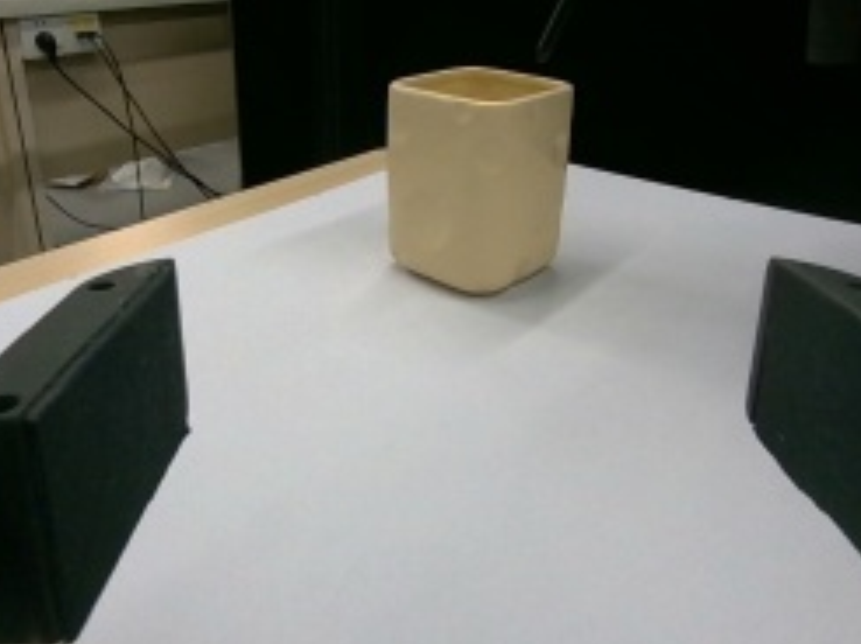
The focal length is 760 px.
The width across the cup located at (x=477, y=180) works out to ten centimetres.
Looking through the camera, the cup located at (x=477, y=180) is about thirty-nine centimetres away.
